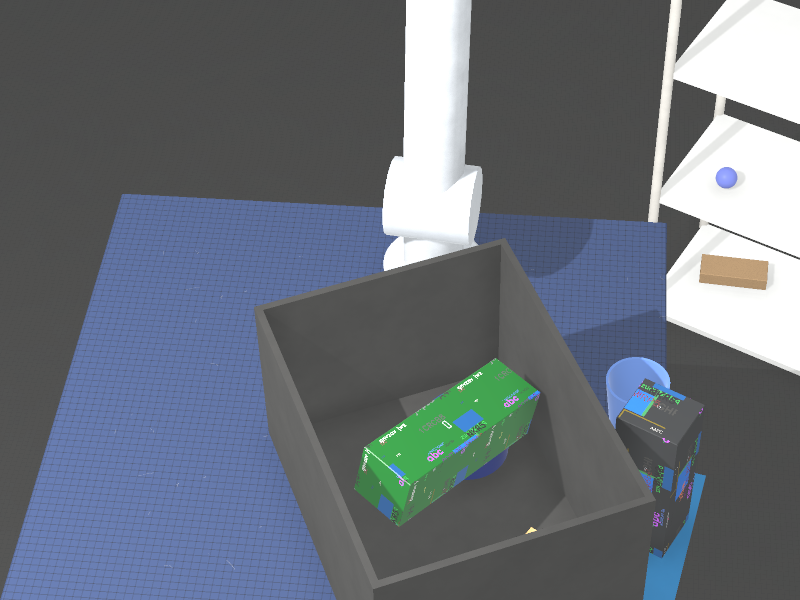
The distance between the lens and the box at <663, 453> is 1.9 m.
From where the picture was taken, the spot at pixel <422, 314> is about 2.1 m away.
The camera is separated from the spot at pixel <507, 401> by 2.0 m.
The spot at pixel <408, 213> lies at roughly 2.2 m from the camera.
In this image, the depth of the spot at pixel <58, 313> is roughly 3.6 m.
